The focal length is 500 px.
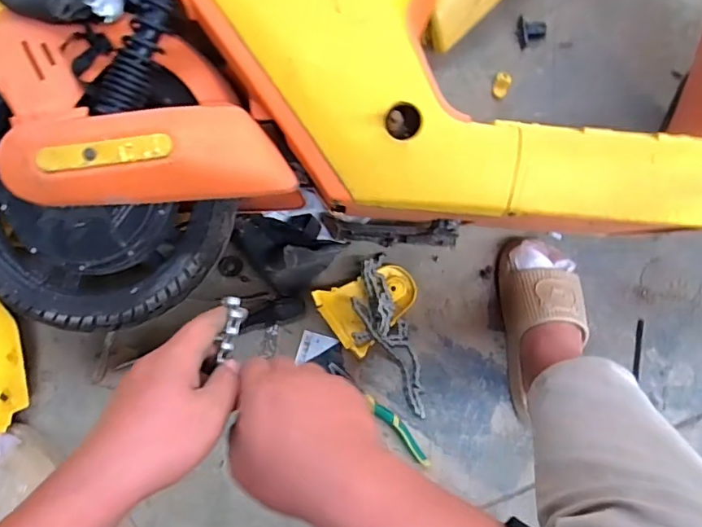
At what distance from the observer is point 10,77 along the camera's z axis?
0.575m

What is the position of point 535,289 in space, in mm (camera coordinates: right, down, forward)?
(267, 38, 730)

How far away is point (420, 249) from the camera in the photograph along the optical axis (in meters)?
0.800

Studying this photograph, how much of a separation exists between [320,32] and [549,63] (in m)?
0.518

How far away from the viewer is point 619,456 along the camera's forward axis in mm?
406

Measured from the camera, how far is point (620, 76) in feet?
2.902

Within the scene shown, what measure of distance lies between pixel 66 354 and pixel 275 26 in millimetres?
573

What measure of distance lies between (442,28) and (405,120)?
1.226 feet

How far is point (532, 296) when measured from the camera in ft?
2.399

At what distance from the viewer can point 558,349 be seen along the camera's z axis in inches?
27.38

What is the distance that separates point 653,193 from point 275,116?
0.434 meters

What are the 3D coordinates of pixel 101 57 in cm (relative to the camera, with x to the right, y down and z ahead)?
(-29.0, -23.9, 58.5)

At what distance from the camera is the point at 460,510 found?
10.02 inches

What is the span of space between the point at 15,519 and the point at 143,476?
0.064 meters

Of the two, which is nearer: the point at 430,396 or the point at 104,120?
the point at 104,120

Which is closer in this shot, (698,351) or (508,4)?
(698,351)

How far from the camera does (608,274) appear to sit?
2.633 ft

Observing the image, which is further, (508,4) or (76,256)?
(508,4)

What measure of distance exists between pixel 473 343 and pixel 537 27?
557mm

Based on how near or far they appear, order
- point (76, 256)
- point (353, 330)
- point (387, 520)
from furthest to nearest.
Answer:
point (353, 330) > point (76, 256) > point (387, 520)

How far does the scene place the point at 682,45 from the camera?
0.892 meters

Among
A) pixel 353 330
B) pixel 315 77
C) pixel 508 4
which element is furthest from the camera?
pixel 508 4

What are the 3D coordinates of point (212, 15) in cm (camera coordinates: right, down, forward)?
(-15.2, -27.3, 55.8)
